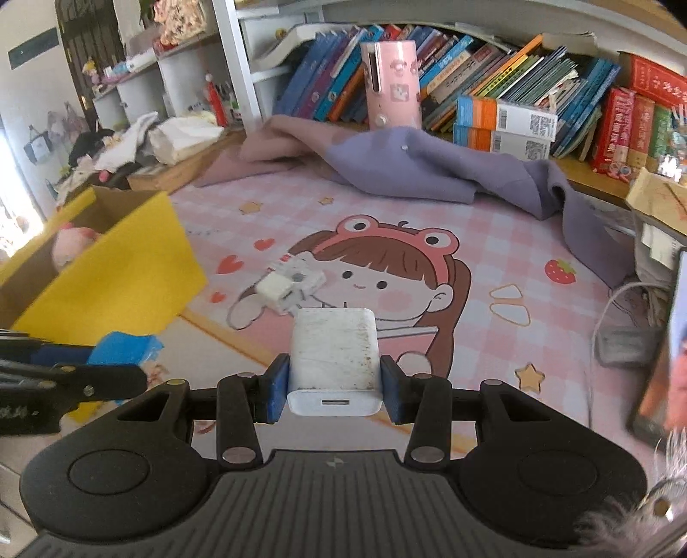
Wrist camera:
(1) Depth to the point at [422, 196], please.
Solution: Looks like 15.2 inches.
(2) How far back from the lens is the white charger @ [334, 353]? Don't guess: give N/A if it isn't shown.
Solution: It's about 5.1 inches away.
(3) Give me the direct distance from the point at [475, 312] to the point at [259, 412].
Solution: I get 8.7 inches.
